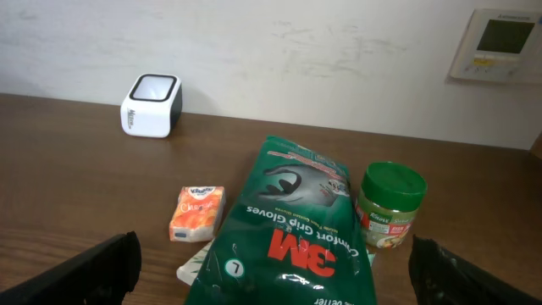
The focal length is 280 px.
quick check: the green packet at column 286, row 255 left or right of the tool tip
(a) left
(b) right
(b)
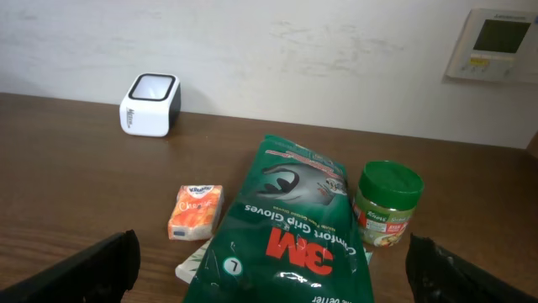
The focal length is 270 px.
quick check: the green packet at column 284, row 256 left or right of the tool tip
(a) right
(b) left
(a)
